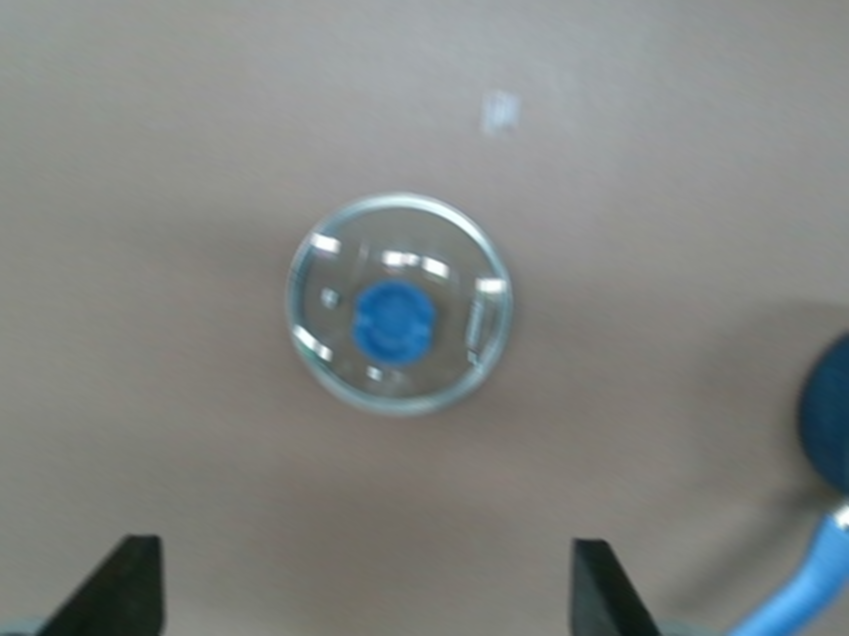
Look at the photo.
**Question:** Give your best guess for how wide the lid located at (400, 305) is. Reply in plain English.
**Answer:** Approximately 172 mm.

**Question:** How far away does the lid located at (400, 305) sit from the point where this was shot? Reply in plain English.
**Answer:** The depth is 486 mm.

